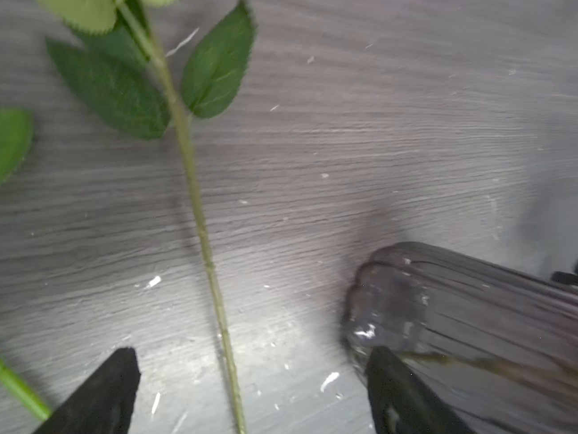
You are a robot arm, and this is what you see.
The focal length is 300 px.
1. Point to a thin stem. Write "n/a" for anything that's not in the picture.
<208, 241>
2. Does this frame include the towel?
No
